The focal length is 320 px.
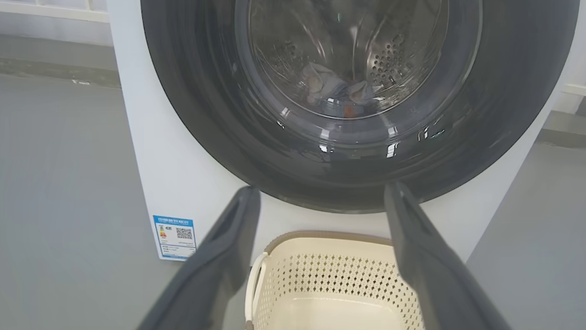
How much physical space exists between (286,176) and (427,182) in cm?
18.8

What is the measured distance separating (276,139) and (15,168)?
71.8 centimetres

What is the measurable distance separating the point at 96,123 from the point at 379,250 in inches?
33.53

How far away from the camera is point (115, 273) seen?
0.619 meters

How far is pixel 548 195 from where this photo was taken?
34.18 inches

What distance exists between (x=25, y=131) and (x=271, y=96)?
815mm

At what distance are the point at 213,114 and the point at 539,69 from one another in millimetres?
377

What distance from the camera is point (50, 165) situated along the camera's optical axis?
2.667 ft

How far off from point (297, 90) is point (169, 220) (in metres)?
0.315

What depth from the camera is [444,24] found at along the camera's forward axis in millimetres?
347

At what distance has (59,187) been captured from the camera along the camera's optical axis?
767 millimetres

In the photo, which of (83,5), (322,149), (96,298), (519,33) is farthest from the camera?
(83,5)

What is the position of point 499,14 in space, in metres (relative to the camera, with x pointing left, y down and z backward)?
(-0.217, -0.158, -0.302)

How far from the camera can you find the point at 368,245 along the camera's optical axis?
1.780 ft

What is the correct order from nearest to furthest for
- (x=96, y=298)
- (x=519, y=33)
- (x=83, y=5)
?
(x=519, y=33) → (x=96, y=298) → (x=83, y=5)

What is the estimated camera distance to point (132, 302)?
22.79 inches

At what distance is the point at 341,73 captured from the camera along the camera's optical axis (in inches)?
16.17

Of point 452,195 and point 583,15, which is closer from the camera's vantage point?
point 583,15

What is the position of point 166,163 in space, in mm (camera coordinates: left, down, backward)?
(182, -4, -492)

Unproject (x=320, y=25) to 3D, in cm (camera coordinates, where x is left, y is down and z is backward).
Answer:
(-3.3, -17.0, -38.0)

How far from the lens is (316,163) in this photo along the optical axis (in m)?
0.437

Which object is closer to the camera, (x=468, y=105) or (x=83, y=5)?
(x=468, y=105)

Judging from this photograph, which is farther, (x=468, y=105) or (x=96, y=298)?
(x=96, y=298)
